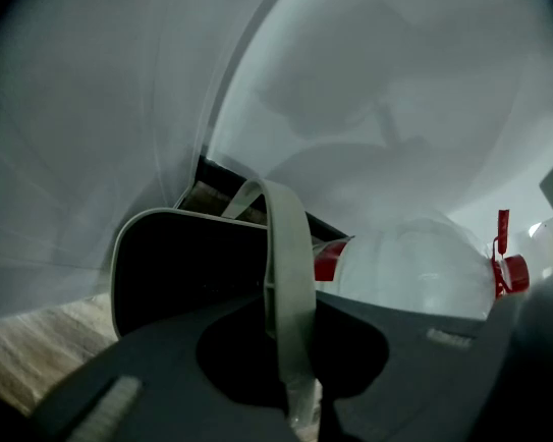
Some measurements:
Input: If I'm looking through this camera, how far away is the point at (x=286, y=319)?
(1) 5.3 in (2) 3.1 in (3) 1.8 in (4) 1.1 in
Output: 2
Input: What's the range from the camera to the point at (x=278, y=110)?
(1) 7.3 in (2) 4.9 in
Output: 1
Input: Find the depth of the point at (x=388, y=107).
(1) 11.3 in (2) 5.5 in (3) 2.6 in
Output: 2
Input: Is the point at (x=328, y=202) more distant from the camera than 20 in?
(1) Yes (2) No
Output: 2
